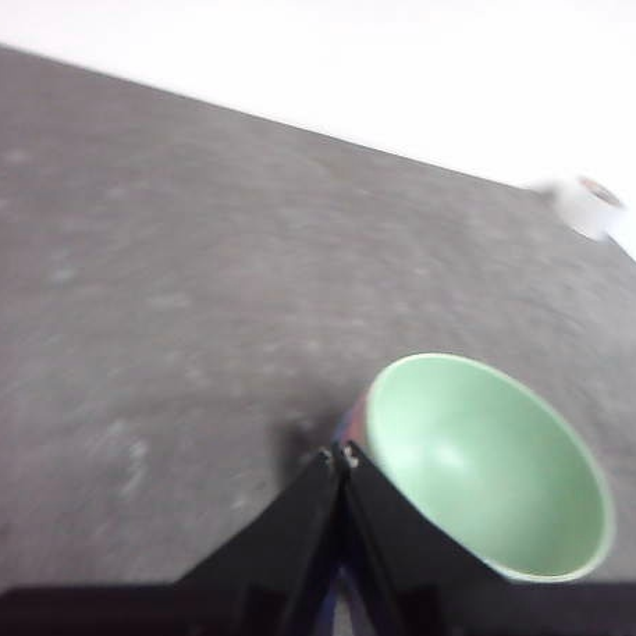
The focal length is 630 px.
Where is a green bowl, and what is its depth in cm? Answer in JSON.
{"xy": [479, 452], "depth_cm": 43.4}
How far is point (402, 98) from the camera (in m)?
0.89
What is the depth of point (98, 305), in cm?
46.0
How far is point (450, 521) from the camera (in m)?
0.42
